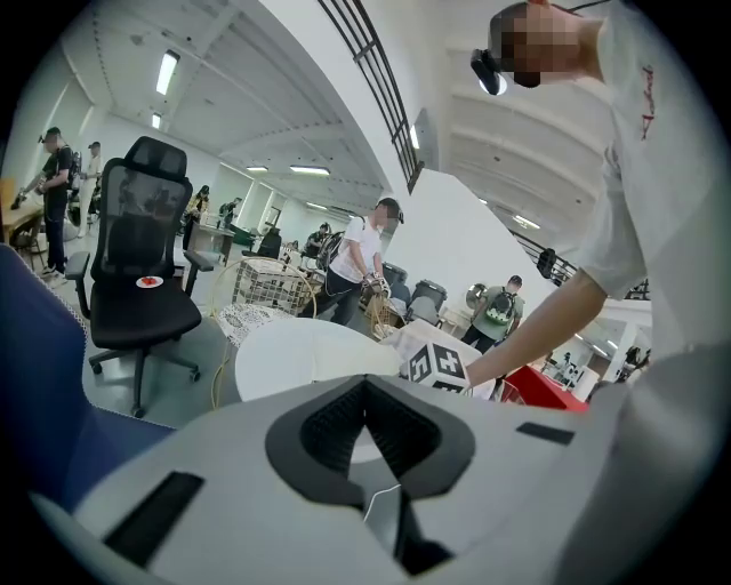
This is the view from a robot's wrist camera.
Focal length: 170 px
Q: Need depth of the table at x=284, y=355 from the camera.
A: 40.3 centimeters
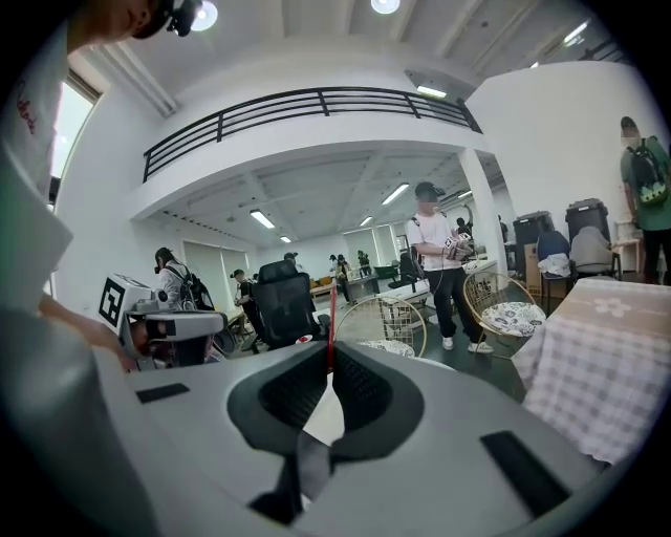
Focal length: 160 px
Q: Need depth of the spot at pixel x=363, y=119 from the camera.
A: 159.0 centimeters
